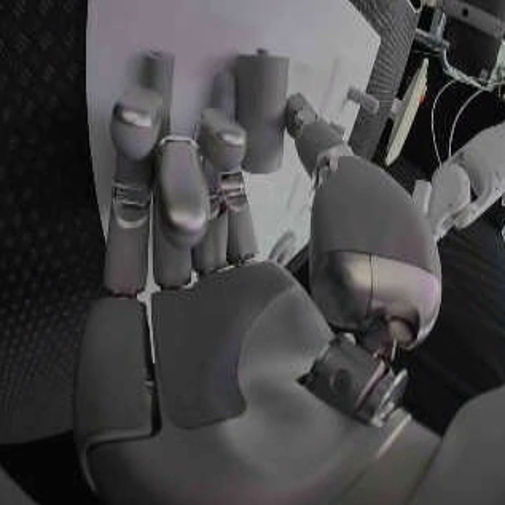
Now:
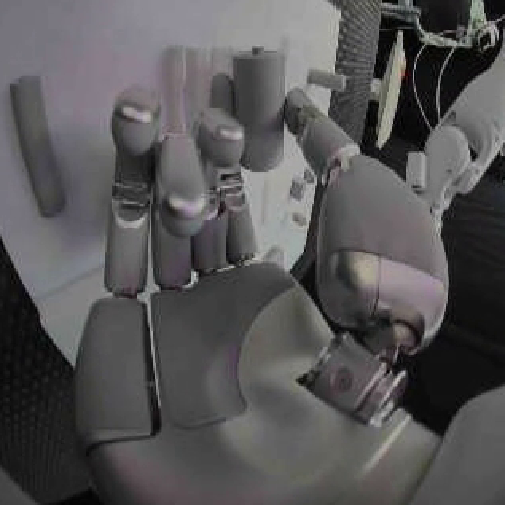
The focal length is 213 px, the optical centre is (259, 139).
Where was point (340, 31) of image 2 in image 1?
[376, 53]
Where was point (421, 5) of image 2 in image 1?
[451, 39]
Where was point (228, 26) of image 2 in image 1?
[297, 38]
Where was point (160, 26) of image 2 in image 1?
[250, 28]
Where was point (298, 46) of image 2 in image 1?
[342, 63]
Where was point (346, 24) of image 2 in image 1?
[381, 48]
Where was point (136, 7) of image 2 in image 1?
[236, 8]
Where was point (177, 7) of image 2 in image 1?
[265, 15]
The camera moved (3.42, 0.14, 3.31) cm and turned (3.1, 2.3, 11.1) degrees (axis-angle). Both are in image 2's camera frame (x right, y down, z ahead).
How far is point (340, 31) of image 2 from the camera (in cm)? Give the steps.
Same point in image 1: (376, 53)
Lens distortion: too large to triangulate
Depth by eye ≈ 31.6 cm
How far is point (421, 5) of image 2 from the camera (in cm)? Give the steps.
Same point in image 1: (451, 39)
Lens distortion: too large to triangulate
Depth by eye ≈ 86.8 cm
